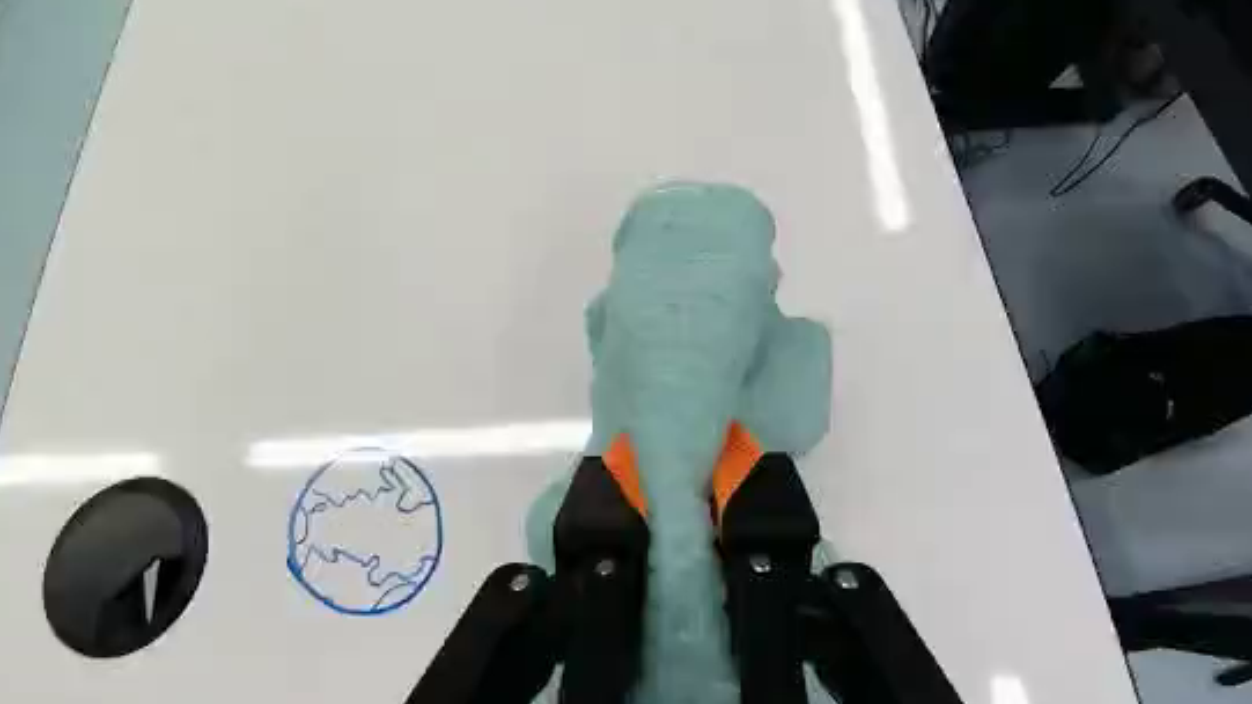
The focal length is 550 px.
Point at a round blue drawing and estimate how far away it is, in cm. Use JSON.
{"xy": [366, 517], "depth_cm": 29.4}
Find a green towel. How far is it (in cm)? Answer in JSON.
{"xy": [695, 350], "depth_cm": 15.7}
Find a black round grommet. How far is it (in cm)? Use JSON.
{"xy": [126, 566], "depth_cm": 28.2}
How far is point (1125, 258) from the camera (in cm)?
124.9
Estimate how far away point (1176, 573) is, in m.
1.025
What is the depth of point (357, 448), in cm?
30.7
